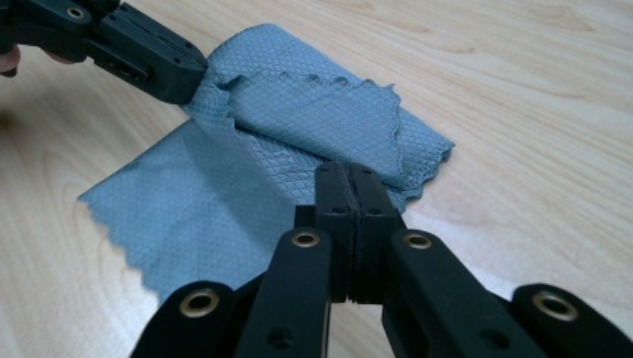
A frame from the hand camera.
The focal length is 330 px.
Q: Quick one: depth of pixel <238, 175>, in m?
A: 0.17m
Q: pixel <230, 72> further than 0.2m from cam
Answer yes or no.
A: no
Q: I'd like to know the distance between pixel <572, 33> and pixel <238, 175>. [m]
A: 0.22m
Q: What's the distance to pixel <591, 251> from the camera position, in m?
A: 0.13m
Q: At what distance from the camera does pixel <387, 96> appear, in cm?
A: 15cm
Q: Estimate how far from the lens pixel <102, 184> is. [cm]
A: 17cm
